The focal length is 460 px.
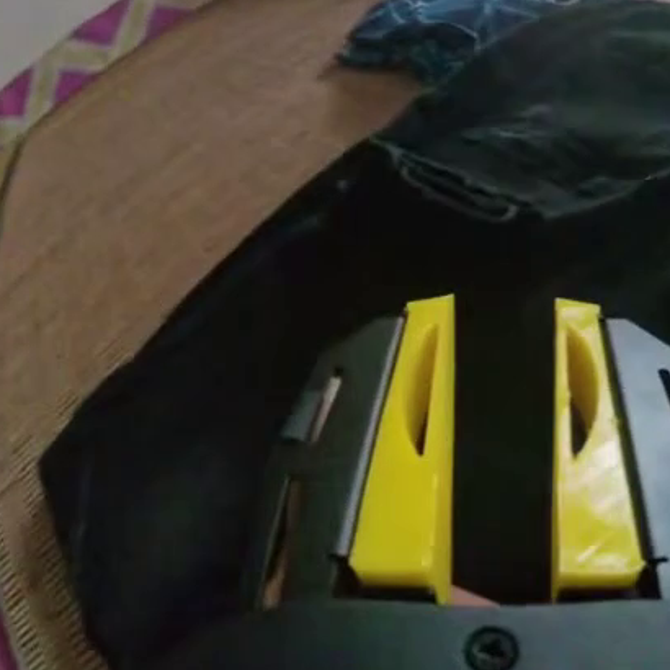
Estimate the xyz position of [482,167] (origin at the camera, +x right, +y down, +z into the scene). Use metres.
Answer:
(0.116, -0.138, 0.352)

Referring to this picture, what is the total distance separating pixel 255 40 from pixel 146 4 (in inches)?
40.60

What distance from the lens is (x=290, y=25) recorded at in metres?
0.925

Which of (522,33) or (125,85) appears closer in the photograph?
(522,33)

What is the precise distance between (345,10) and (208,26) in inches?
25.13

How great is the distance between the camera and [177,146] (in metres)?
0.705

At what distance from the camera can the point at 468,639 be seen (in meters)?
0.049

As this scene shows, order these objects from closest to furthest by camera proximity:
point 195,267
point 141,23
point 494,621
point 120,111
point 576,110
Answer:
point 494,621
point 576,110
point 195,267
point 120,111
point 141,23

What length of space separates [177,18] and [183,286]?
1.727m

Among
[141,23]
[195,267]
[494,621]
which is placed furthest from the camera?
[141,23]

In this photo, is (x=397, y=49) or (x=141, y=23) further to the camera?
(x=141, y=23)

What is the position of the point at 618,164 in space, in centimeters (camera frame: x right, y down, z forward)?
(21.1, -13.3, 29.4)

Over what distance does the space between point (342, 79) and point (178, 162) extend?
0.868 feet

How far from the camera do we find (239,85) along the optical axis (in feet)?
2.540

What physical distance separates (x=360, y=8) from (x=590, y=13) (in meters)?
0.561

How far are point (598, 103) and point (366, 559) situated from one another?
1.439 ft

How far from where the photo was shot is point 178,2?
158.4 centimetres

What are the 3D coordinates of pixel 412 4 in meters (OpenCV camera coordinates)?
(0.082, -0.504, 0.603)

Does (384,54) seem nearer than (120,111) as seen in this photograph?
Yes

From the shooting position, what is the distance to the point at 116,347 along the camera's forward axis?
46.1 cm

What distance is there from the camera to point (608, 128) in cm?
32.0

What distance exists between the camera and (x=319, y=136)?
21.09 inches

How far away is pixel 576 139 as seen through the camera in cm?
32.7
